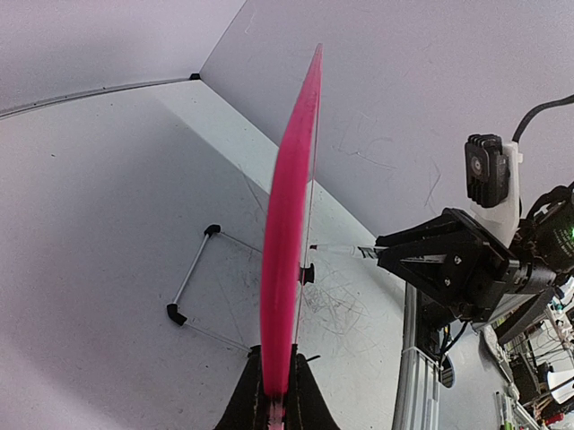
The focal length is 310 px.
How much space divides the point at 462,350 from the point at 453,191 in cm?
40.4

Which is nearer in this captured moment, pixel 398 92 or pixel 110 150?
pixel 110 150

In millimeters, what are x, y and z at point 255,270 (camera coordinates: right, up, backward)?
(-33, -85, -414)

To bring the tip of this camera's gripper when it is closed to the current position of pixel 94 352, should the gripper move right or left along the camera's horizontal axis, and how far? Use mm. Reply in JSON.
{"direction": "left", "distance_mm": 167}

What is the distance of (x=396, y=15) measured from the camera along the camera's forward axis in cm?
53.5

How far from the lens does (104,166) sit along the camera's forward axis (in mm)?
362

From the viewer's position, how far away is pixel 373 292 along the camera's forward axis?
0.555m

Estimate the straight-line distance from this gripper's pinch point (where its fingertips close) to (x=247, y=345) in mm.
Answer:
259

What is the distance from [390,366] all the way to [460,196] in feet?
1.390

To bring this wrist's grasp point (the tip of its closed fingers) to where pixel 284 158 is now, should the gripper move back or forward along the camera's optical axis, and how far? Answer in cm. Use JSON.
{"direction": "back", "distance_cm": 3.7}

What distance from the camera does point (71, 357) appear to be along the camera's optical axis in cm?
20.2

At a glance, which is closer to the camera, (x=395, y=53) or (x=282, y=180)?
(x=282, y=180)

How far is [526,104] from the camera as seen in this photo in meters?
0.494

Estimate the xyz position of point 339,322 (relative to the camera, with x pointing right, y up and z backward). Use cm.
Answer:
(9.3, -17.4, -44.5)

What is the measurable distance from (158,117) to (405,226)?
0.602 m

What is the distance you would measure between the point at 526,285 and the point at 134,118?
0.581 metres

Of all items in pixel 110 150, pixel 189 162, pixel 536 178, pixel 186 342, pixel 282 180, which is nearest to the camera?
pixel 282 180

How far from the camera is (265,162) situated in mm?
629

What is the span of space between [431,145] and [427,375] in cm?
48.1

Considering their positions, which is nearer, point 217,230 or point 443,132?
point 217,230

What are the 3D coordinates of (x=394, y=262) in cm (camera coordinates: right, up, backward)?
(8.9, -4.1, -22.4)

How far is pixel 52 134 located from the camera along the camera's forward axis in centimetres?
33.1

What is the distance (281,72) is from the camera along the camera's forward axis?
2.213 feet

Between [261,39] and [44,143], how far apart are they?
1.782 feet

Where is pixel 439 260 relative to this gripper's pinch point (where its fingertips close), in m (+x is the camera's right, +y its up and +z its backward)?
(0.129, 0.011, -0.128)

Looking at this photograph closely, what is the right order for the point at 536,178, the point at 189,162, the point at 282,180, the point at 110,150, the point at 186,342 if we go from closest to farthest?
the point at 282,180 → the point at 186,342 → the point at 110,150 → the point at 189,162 → the point at 536,178

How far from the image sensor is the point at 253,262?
0.423 meters
